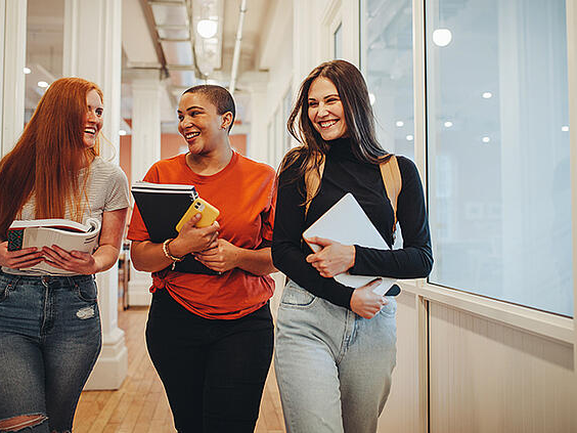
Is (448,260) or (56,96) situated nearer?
(56,96)

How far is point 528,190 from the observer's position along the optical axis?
1454 millimetres

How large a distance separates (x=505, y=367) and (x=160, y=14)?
4903 millimetres

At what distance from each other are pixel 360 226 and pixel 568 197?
494mm

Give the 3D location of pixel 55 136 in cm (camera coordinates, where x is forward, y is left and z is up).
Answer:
(162, 68, 23)

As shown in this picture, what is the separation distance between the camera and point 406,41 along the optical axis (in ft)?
7.93

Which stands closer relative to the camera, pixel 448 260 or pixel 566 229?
pixel 566 229

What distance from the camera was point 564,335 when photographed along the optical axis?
1207 millimetres

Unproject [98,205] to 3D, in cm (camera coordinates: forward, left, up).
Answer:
(166, 57, 3)

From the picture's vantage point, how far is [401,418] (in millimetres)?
2294

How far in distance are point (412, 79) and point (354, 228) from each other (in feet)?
3.94

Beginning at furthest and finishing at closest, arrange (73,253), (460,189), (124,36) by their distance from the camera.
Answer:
(124,36), (460,189), (73,253)

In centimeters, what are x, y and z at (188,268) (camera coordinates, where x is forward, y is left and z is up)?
(167, 30, -16)

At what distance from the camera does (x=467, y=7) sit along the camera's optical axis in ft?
6.19

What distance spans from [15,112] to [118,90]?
1217mm

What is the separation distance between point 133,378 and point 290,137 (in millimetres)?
2677

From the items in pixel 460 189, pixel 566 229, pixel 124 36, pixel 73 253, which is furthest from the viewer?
pixel 124 36

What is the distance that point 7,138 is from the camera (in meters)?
2.75

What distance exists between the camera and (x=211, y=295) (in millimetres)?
1634

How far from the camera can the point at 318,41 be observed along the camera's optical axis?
3.68 m

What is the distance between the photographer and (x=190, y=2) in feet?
17.4

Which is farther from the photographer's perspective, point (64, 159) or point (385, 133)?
point (385, 133)

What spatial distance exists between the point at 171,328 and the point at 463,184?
1079mm
